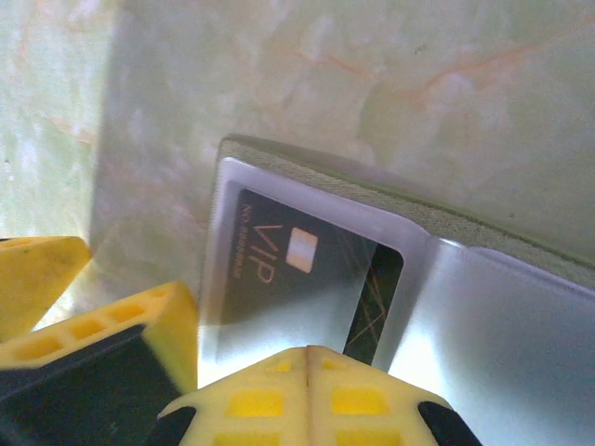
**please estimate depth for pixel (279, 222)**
~4.4 inches

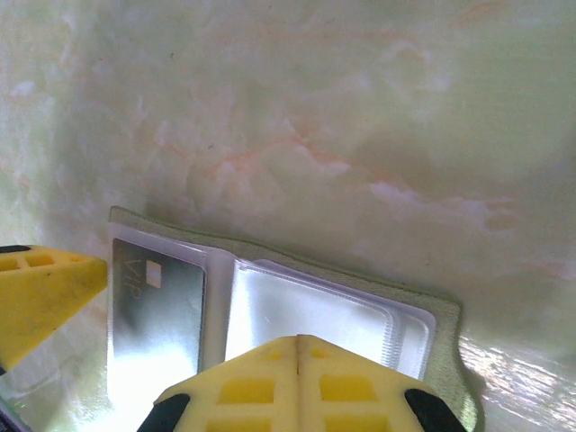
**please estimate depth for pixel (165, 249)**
~5.8 inches

